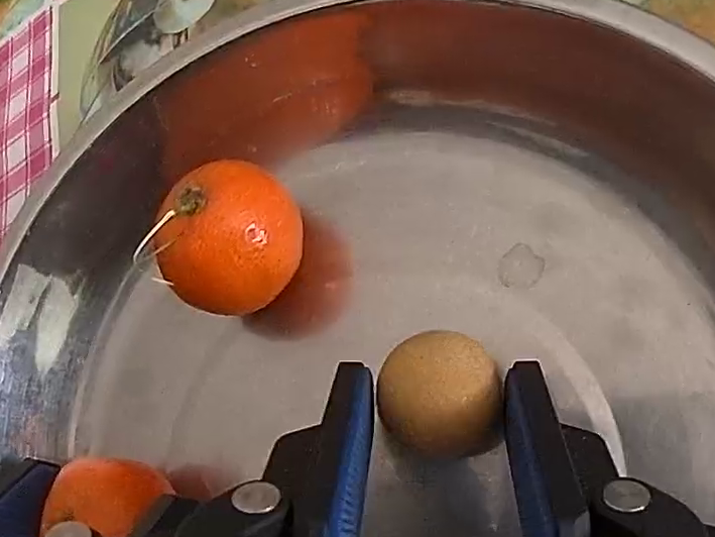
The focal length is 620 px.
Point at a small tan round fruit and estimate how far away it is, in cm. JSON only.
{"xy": [438, 392], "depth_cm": 11.5}
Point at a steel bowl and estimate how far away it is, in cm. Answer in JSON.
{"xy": [533, 169], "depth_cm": 14.6}
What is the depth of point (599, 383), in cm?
12.8
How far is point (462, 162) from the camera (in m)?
0.15
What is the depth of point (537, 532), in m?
0.08
